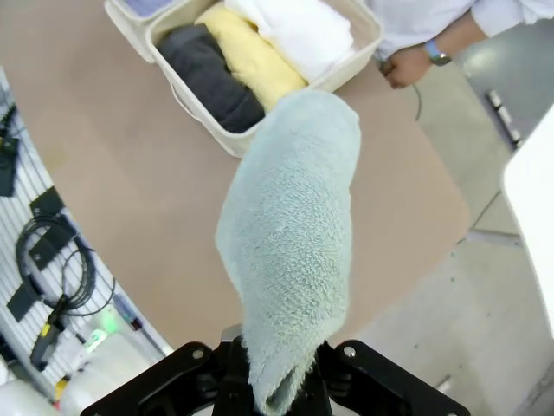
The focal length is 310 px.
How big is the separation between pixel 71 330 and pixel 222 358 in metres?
0.728

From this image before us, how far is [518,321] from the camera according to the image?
160.8 centimetres

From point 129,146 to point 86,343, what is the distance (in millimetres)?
450

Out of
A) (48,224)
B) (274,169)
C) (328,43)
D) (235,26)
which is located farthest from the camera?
(48,224)

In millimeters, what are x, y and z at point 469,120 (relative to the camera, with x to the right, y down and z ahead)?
(1087, -533, 1494)

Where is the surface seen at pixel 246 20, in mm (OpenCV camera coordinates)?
(-46, -290, 407)

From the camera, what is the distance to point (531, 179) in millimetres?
572

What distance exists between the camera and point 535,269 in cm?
58.4

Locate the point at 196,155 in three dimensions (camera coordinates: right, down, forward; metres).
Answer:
(-0.131, -0.097, 0.493)

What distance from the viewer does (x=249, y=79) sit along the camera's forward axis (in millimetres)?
421

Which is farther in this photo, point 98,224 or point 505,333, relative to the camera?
point 505,333

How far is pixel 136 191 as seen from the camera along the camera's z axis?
486 mm

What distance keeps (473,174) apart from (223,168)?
5.110 feet

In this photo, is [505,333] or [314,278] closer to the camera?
[314,278]

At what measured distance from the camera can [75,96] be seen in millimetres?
467

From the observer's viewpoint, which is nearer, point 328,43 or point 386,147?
point 328,43

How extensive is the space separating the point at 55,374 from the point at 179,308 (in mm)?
512

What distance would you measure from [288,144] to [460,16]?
56.0 centimetres

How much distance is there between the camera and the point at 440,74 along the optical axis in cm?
146.5

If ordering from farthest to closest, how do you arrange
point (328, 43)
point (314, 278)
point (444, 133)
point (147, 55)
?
point (444, 133) → point (147, 55) → point (328, 43) → point (314, 278)

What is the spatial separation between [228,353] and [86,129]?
0.533 m

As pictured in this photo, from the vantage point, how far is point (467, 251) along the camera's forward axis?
152.9 cm

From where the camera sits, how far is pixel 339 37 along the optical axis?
1.215 feet
